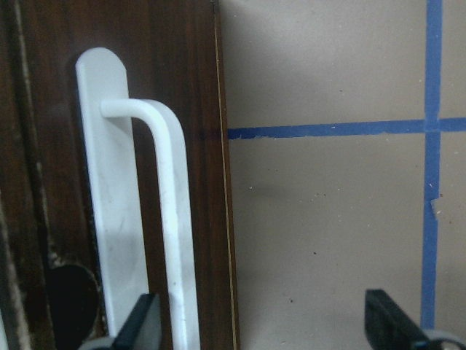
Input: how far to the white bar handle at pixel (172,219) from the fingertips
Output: Something like 6.0 centimetres.
